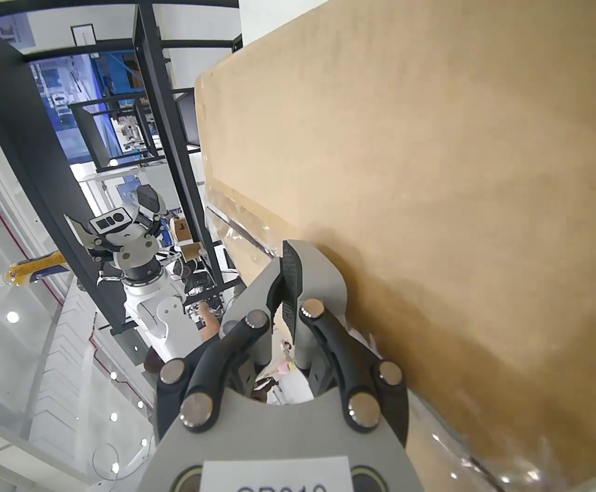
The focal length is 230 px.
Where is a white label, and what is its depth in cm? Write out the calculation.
Pixel: (323, 474)
Edges: (202, 474), (350, 474)
Apparent size = 350 - 202 = 148 px
Real size ≈ 3.0 cm
Distance = focal length * real size / apparent size = 230 * 3.0 / 148 = 4.7 cm
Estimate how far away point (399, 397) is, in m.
0.06
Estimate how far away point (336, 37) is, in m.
0.07
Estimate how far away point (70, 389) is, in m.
2.90
